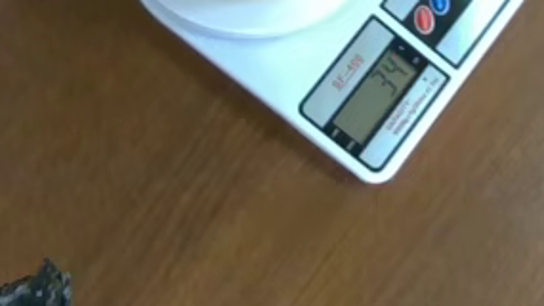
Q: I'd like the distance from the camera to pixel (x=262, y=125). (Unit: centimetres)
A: It's roughly 35.2 centimetres from the lens.
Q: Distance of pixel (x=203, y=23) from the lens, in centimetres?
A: Approximately 32.3 centimetres.
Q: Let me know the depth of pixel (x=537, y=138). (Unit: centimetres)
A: Roughly 33.9 centimetres from the viewpoint.
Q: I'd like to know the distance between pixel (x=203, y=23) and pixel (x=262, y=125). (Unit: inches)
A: ~2.6 inches
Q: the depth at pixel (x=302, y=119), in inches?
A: Somewhere near 12.9 inches.
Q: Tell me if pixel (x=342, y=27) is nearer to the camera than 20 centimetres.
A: no
